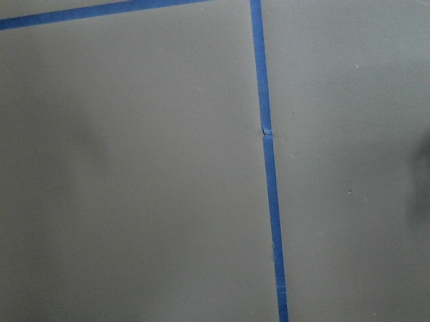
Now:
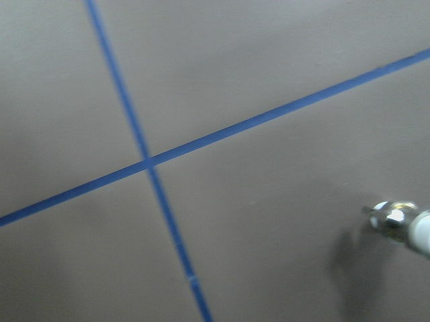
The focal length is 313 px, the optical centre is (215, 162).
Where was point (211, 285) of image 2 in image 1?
[281, 146]
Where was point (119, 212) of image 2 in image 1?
[204, 41]
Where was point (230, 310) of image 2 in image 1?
[293, 178]
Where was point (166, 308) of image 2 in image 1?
[227, 158]
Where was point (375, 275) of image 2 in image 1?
out of view
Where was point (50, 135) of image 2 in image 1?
out of view
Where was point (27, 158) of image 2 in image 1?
out of view
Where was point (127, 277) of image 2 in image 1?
[194, 115]
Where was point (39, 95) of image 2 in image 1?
out of view
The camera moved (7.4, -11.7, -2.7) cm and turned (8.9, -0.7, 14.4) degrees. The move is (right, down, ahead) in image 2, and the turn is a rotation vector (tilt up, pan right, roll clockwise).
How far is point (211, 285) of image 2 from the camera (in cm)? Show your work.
Same point in image 1: (281, 146)
Lens distortion: small
Without the rotation = (281, 146) rotated by (-8.9, 0.7, -14.4) degrees = (285, 178)
Parallax in y = 178 − 285 = -107 px
Pixels from centre = 178 − 162 = 16 px
Depth = (focal length × move down − pixels from centre × move ahead) ÷ parallax = (313 × (-11.7) − 16 × (-2.7)) ÷ (-107) = (-3662.1 − (-43.2)) ÷ (-107) = -3618.9 ÷ (-107) = 33.8 cm
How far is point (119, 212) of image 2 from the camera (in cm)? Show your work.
Same point in image 1: (204, 41)
Lens distortion: small
Without the rotation = (204, 41) rotated by (-8.9, 0.7, -14.4) degrees = (186, 99)
Parallax in y = 99 − 212 = -113 px
Pixels from centre = 99 − 162 = -63 px
Depth = (focal length × move down − pixels from centre × move ahead) ÷ parallax = (313 × (-11.7) − (-63) × (-2.7)) ÷ (-113) = (-3662.1 − 170.1) ÷ (-113) = -3832.2 ÷ (-113) = 33.9 cm
